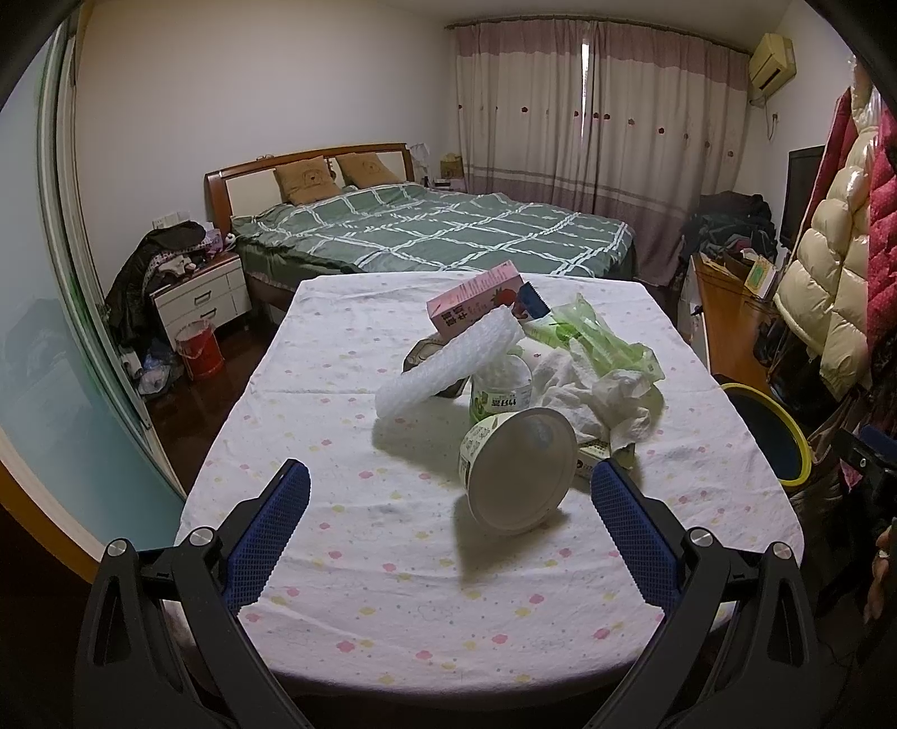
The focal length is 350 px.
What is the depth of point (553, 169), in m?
2.771
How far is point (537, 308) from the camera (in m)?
0.359
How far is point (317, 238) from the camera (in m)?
1.502
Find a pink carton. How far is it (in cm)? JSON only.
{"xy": [468, 302], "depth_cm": 41.5}
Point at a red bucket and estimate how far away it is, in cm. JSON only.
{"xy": [197, 345], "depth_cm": 146.5}
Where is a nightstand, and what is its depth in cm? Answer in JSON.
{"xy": [213, 294], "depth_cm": 164.0}
